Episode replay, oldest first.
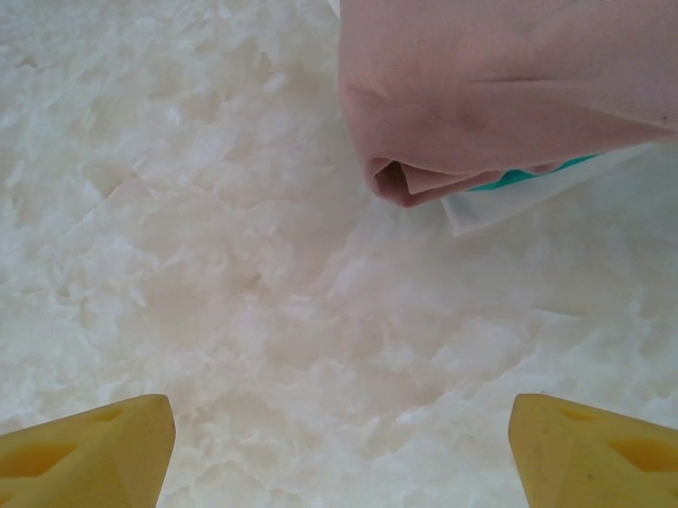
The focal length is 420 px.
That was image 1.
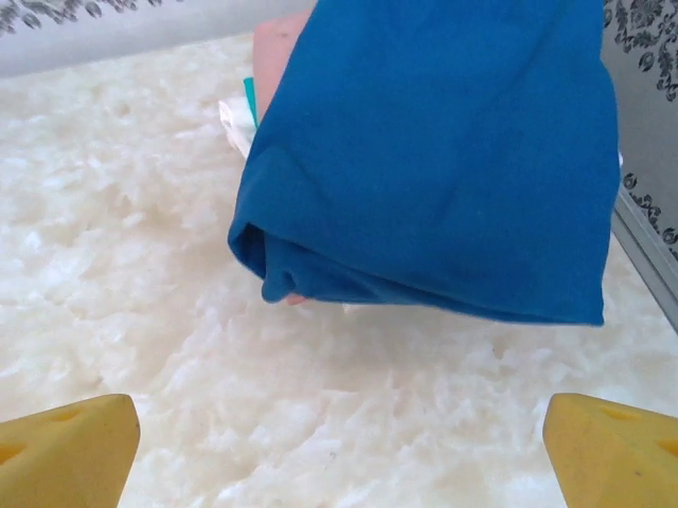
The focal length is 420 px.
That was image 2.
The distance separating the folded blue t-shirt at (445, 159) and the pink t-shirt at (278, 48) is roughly 15.9 centimetres.
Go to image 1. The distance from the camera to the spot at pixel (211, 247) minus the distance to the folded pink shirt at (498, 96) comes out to 12.7 centimetres.
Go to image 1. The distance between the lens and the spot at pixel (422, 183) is 14.5 centimetres.
